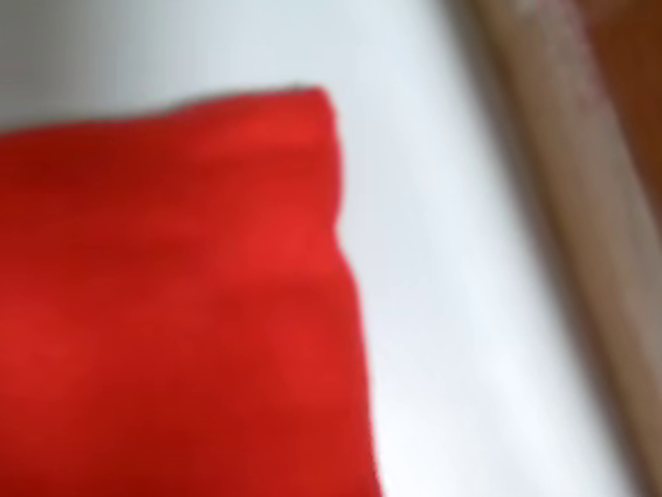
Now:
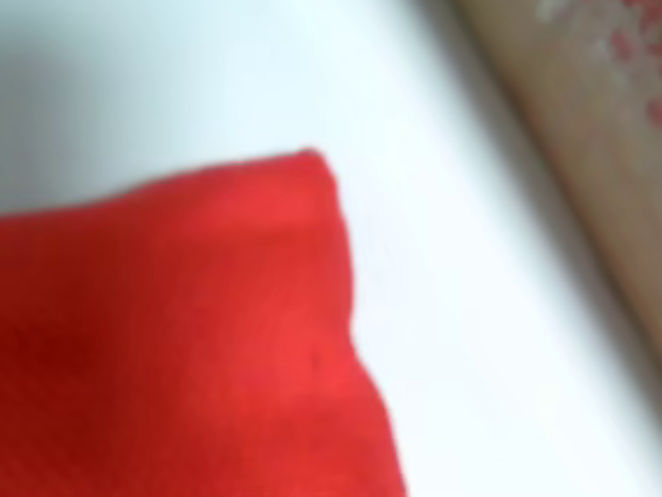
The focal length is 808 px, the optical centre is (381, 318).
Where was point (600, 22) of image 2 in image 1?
[552, 29]
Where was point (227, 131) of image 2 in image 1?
[266, 62]
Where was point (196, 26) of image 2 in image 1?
out of view
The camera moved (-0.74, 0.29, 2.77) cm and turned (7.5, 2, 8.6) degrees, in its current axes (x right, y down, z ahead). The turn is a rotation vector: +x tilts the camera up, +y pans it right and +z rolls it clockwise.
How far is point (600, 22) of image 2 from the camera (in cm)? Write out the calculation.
Same point in image 1: (552, 29)
Lens distortion: small
Without the rotation = (552, 29) rotated by (-7.5, -2, -8.6) degrees = (482, 126)
Parallax in x = 482 − 600 = -118 px
Pixels from centre = 482 − 381 = 101 px
Depth = (focal length × move right − pixels from centre × move ahead) ÷ parallax = (808 × (-0.74) − 101 × 2.77) ÷ (-118) = (-597.92 − 279.77) ÷ (-118) = -877.69 ÷ (-118) = 7.4 cm
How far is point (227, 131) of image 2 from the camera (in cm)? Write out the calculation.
Same point in image 1: (266, 62)
Lens distortion: small
Without the rotation = (266, 62) rotated by (-7.5, -2, -8.6) degrees = (213, 194)
Parallax in y = 194 − 131 = 63 px
Pixels from centre = 194 − 318 = -124 px
Depth = (focal length × move down − pixels from centre × move ahead) ÷ parallax = (808 × 0.29 − (-124) × 2.77) ÷ 63 = (234.32 − (-343.48)) ÷ 63 = 577.8 ÷ 63 = 9.2 cm
